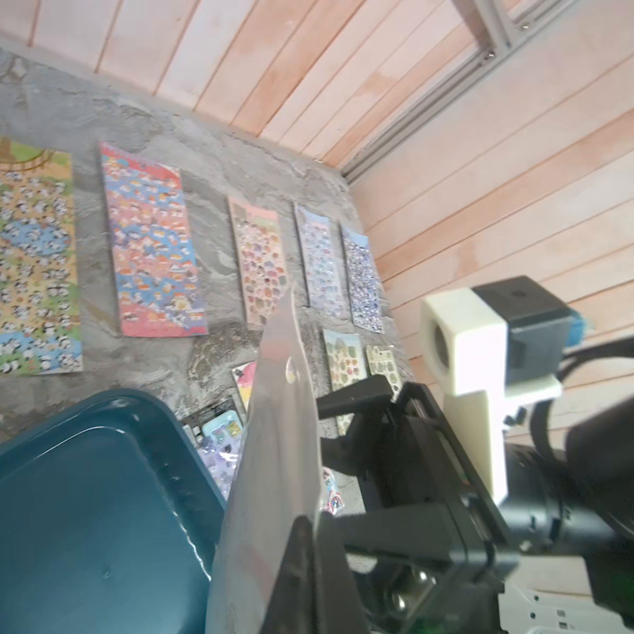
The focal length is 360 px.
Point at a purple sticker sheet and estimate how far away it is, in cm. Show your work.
Pixel: (363, 277)
Edges: (359, 233), (369, 329)
Apparent span = √((369 − 359)² + (329 − 233)²) = 97 px
True span ≈ 20.7 cm
Distance from the camera = focal length × true span ÷ apparent span = 360 × 20.7 ÷ 97 = 76.8 cm
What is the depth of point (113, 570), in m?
0.30
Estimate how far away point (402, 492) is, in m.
0.19
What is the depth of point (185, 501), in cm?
34.0
